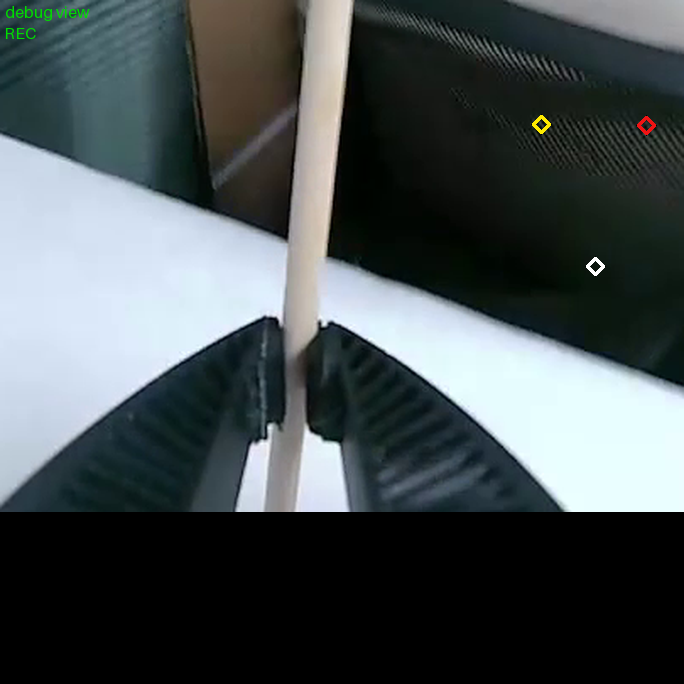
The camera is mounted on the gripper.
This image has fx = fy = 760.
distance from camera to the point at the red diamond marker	49.6 centimetres
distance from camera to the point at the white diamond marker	64.9 centimetres
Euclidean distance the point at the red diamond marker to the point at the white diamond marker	18.0 centimetres
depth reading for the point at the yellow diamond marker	53.5 centimetres
